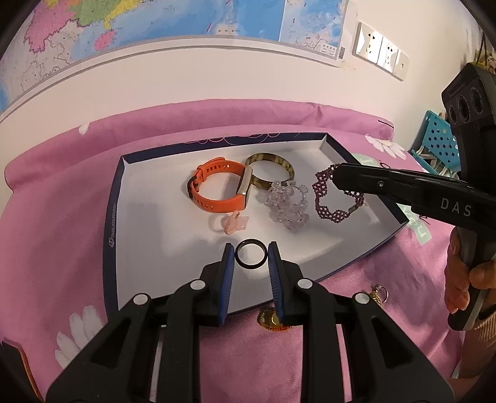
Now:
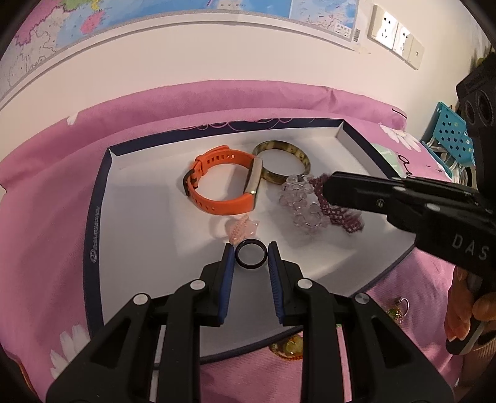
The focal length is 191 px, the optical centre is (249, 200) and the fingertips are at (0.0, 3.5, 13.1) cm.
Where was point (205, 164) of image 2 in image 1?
[205, 172]
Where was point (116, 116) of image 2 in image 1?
[125, 128]
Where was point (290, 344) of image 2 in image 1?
[274, 316]
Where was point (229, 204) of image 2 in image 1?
[225, 203]
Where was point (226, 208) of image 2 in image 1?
[222, 206]
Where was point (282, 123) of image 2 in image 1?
[271, 138]
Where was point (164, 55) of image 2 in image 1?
[169, 75]
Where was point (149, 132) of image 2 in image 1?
[157, 145]
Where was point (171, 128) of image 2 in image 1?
[176, 141]
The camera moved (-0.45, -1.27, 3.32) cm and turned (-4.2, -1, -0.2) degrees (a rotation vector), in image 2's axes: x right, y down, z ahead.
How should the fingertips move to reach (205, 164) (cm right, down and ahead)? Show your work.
Match in image 1: (205, 172)
Lens distortion: small
Corrected for the turn = (205, 172) rotated by (4.2, 1, 0.2) degrees = (208, 158)
Disparity in y = 158 - 164 = -6 px, too small to triangulate
Depth: about 16.5 cm
Right of the camera = (x - centre x) * depth / focal length = (205 - 249) * 16.5 / 191 = -3.8 cm
Down from the camera = (y - centre y) * depth / focal length = (164 - 200) * 16.5 / 191 = -3.1 cm
Offset = (right, down, depth) - fingertips = (-3.8, -3.1, 16.5) - (0.0, 3.5, 13.1) = (-3.8, -6.6, 3.4) cm
Between the fingers? no
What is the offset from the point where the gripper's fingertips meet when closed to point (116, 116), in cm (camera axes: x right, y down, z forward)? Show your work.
Match in image 1: (125, 128)
Lens distortion: too large to triangulate
Depth: about 19.7 cm
Right of the camera: about -18.4 cm
Down from the camera: about -11.6 cm
Offset = (right, down, depth) - fingertips = (-18.4, -11.6, 19.7) - (0.0, 3.5, 13.1) = (-18.4, -15.1, 6.6) cm
Between the fingers? no
